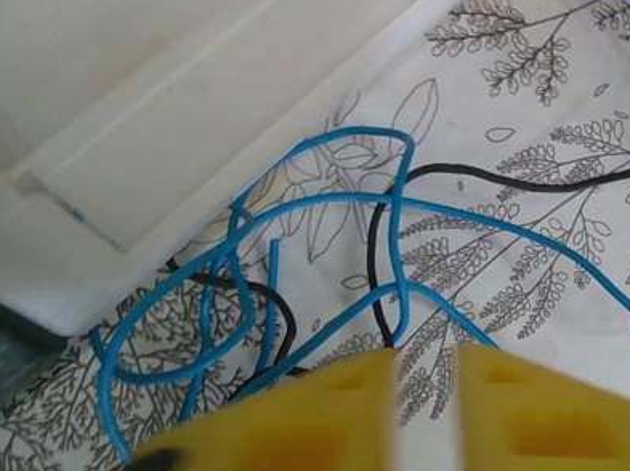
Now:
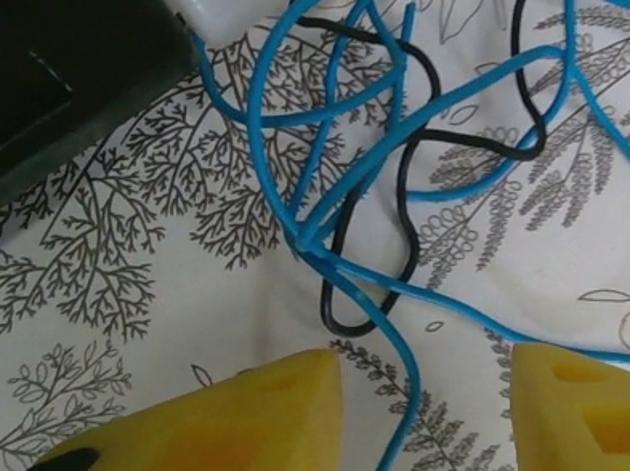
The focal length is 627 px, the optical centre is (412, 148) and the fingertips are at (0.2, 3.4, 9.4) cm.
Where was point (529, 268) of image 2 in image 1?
[403, 462]
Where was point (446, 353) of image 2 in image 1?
out of view
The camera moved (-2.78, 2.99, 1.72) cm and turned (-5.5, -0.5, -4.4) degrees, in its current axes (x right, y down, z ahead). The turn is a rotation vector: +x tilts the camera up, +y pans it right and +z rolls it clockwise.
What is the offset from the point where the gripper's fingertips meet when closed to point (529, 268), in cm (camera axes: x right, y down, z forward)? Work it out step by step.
In image 1: (403, 462)
Lens distortion: small
With the camera's turn undone = (403, 462) rotated by (5.5, 0.5, 4.4) degrees = (388, 389)
Disparity in x = 388 - 529 = -141 px
Pixels from centre = 388 - 412 = -24 px
Depth = (focal length * move right - pixels from centre * move ahead) / disparity = (627 * (-2.78) - (-24) * 1.72) / (-141) = (-1743.06 - (-41.28)) / (-141) = -1701.78 / (-141) = 12.1 cm
Right of the camera = (x - centre x) * depth / focal length = (529 - 412) * 12.1 / 627 = 2.3 cm
Down from the camera = (y - centre y) * depth / focal length = (268 - 148) * 12.1 / 627 = 2.3 cm
From the fingertips = (right, down, depth) - fingertips = (2.3, 2.3, 12.1) - (0.2, 3.4, 9.4) = (2.1, -1.1, 2.7) cm
Is that point where the fingertips would close? no
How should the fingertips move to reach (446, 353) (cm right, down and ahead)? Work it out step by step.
In image 1: out of view, so can't triangulate
Estimated depth ~ 11.3 cm
Right of the camera = (x - centre x) * depth / focal length = (446 - 412) * 11.3 / 627 = 0.6 cm
Down from the camera = (y - centre y) * depth / focal length = (353 - 148) * 11.3 / 627 = 3.7 cm
From the fingertips = (right, down, depth) - fingertips = (0.6, 3.7, 11.3) - (0.2, 3.4, 9.4) = (0.4, 0.3, 1.9) cm
Is that point where the fingertips would close? no
